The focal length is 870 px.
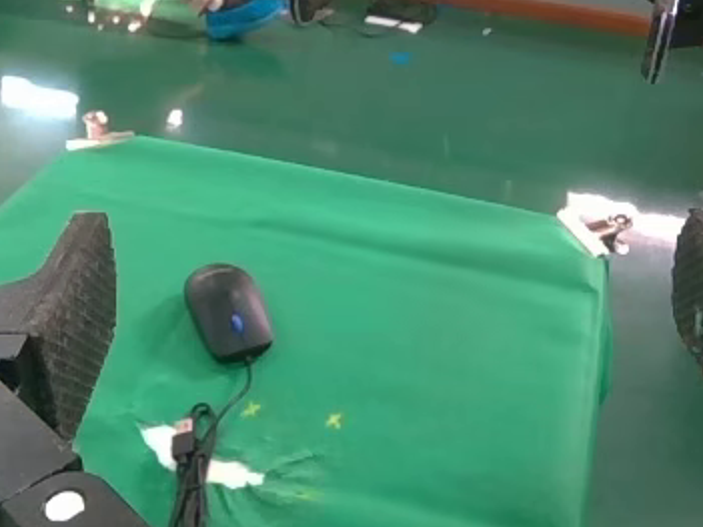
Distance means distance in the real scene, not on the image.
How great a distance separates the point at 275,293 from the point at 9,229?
0.273 m

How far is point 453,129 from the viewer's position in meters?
2.611

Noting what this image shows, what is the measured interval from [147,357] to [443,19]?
2.819m

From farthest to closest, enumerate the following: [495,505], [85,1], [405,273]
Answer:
[85,1] > [405,273] > [495,505]

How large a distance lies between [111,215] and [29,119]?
1860mm

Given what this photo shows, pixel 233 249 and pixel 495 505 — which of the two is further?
pixel 233 249

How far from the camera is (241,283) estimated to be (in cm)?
72.3

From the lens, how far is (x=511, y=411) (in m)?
0.678

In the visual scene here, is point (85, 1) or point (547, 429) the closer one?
point (547, 429)

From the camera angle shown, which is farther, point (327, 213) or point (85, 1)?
point (85, 1)

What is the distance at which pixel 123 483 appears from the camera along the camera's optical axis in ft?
1.995

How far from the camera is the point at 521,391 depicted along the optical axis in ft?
2.283

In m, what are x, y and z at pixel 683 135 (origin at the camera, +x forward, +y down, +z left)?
(2.645, -0.394, -1.015)

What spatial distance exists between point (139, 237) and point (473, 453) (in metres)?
0.379

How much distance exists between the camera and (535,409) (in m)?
0.682

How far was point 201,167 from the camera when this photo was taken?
927mm

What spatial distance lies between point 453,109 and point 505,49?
536mm

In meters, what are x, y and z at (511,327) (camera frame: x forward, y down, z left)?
(0.753, 0.054, -0.136)

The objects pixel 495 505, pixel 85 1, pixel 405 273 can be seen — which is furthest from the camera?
pixel 85 1

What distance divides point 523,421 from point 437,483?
3.57 inches

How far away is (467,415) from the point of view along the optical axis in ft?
2.210

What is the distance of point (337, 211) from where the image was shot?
87.5cm

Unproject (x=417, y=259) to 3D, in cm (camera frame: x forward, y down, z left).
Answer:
(81.9, -0.5, -6.1)
